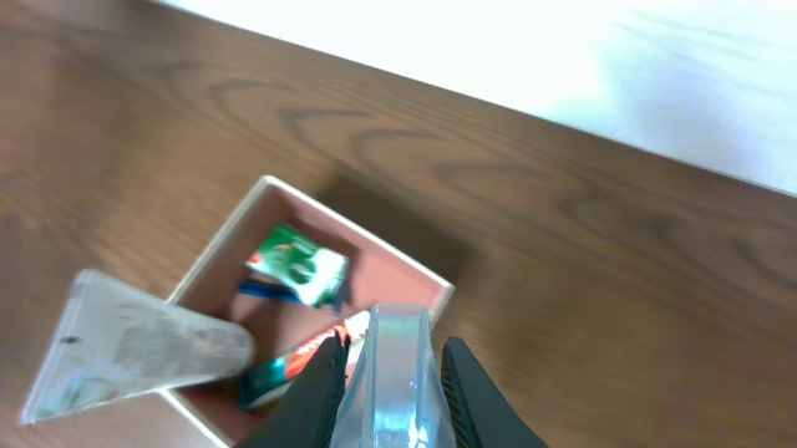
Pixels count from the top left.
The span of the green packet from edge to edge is 1.9 inches.
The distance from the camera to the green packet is 15.5 inches.
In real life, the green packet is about 3.6 inches long.
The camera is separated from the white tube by 9.7 inches.
